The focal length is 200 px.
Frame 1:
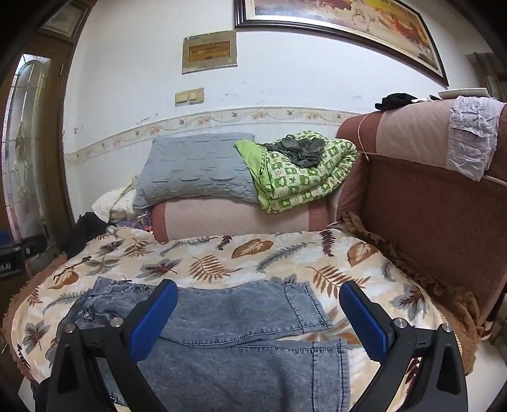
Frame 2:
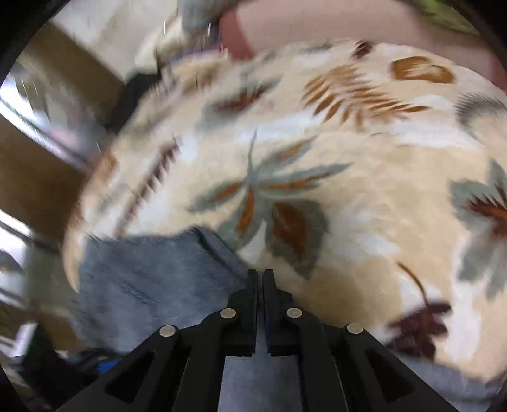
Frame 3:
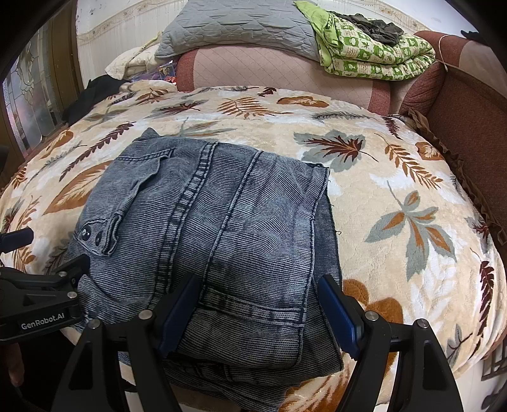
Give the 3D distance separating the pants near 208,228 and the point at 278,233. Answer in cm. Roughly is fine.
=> Around 5 cm, point to point.
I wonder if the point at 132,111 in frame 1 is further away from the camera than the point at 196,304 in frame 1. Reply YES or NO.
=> YES
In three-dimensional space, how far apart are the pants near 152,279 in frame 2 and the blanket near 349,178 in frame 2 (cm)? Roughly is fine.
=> That's roughly 21 cm.
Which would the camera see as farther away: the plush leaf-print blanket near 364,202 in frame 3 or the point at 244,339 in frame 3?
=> Looks like the plush leaf-print blanket near 364,202 in frame 3.
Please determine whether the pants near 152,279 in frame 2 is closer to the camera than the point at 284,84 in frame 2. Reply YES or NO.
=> YES
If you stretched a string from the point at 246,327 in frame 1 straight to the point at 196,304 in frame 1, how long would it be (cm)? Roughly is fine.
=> ~15 cm
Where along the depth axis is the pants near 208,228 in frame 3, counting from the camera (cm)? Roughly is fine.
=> Maybe 12 cm.
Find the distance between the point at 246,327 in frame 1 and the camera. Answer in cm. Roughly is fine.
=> Depth: 34 cm.
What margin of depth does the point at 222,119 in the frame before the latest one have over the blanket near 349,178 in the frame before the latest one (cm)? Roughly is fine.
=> Just about 11 cm.
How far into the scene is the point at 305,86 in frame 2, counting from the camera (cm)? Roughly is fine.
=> 22 cm, roughly.
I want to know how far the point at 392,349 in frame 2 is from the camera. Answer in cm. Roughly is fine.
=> It's 9 cm away.
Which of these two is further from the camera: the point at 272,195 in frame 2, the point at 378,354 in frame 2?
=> The point at 272,195 in frame 2 is more distant.
